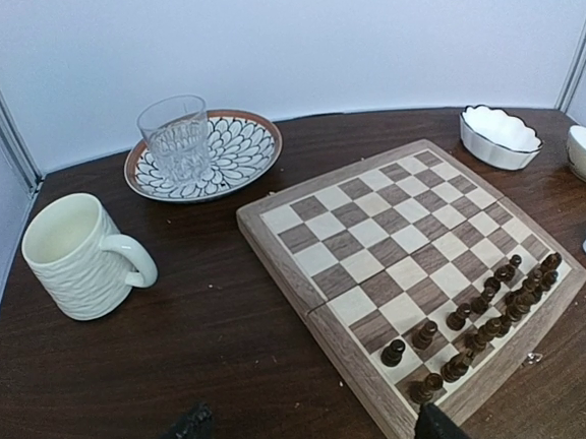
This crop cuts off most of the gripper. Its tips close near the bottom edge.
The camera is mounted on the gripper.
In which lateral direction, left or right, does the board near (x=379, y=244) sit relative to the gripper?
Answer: Right
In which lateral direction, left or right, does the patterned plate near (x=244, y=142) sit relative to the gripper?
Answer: Left
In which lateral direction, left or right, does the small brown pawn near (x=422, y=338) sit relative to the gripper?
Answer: Right
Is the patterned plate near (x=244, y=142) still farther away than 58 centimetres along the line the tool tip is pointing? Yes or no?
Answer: No
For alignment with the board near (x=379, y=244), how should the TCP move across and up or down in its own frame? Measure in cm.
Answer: Right 6.2 centimetres, then down 4.6 centimetres
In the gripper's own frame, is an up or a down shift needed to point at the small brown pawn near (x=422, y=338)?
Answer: Down
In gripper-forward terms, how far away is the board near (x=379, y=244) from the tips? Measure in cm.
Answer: 23.2 centimetres
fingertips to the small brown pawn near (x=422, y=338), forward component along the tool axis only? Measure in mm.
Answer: 133 millimetres
